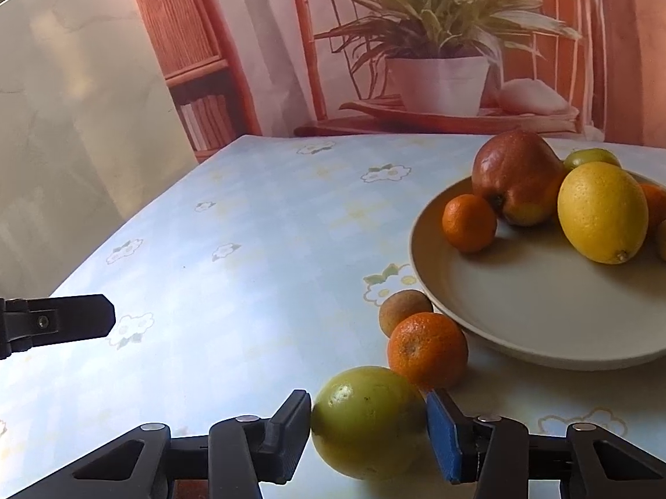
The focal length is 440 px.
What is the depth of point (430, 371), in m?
0.186
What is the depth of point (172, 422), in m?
0.223
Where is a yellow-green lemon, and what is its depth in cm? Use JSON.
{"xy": [369, 422], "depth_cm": 12.9}
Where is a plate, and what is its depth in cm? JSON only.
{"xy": [564, 310], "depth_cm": 21.9}
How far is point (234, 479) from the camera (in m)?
0.071
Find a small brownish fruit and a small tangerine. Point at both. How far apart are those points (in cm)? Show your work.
Small brownish fruit: at (404, 312), depth ≈ 21.7 cm
Small tangerine: at (468, 223), depth ≈ 25.6 cm
Difference across the image ≈ 6.7 cm
Depth difference = 25.6 - 21.7 = 3.9 cm
Distance = sqrt(difference across the image^2 + depth difference^2) = sqrt(6.7^2 + 3.9^2) = 7.8 cm
